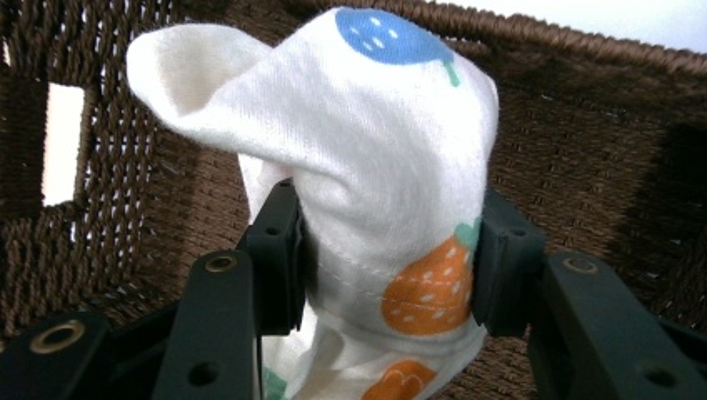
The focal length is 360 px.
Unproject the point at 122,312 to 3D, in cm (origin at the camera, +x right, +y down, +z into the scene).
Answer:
(-18.3, 8.9, 28.4)

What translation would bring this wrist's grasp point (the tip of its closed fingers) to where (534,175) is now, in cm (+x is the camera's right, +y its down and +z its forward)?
(10.4, -1.7, 11.6)

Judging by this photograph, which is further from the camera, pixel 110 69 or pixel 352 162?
pixel 110 69

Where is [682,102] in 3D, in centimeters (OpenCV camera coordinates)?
(13.2, -3.9, 14.4)

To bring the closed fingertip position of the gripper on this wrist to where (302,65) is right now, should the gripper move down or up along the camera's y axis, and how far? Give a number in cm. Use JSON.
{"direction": "up", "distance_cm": 3.1}

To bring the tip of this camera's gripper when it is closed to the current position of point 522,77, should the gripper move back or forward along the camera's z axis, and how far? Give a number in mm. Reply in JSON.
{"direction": "forward", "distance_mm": 78}

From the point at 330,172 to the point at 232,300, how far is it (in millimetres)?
32

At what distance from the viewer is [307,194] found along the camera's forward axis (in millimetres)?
83

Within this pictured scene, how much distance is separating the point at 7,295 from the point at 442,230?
0.275m

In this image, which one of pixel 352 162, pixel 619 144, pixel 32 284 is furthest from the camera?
pixel 32 284

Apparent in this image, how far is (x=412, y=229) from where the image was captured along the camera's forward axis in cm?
8.0

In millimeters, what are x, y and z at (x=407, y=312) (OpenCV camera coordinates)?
(13, 26, 85)

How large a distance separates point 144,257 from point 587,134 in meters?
0.358

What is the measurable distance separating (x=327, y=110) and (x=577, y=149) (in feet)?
0.658

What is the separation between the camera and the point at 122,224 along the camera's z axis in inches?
11.41

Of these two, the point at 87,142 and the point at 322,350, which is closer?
the point at 322,350

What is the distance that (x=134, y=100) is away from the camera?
0.259 metres

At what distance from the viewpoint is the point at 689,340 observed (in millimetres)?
61

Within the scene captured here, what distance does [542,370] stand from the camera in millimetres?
71

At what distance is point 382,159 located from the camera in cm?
7.8

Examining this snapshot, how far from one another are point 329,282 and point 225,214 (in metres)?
0.227

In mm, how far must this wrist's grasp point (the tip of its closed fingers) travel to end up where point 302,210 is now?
32

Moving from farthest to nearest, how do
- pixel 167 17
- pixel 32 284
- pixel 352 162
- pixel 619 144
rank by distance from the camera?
pixel 167 17 > pixel 32 284 > pixel 619 144 > pixel 352 162

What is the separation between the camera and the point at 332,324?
0.294 ft

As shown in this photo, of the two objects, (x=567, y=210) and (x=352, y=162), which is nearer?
(x=352, y=162)

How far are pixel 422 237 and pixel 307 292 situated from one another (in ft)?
0.109

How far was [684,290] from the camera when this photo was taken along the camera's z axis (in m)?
0.201
